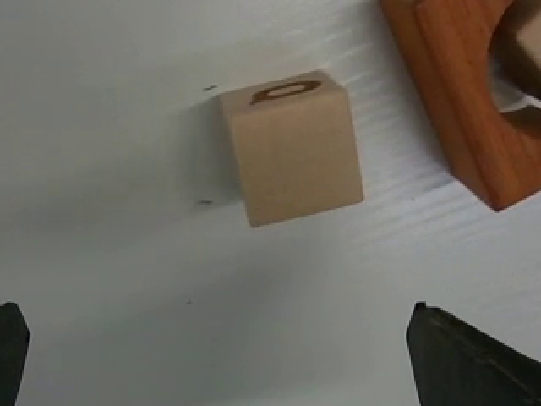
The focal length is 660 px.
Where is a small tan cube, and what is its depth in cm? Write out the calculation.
Position in the image: (291, 126)
Edge pixels: (280, 81), (311, 213)
Size in pixels = √((311 - 280)² + (213 - 81)²) = 136 px
Real size ≈ 3.5 cm
Depth = focal length × real size / size in pixels = 660 × 3.5 / 136 = 17.0 cm
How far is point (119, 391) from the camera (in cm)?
21.8
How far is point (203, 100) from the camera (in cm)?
18.3
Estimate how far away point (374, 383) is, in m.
0.225
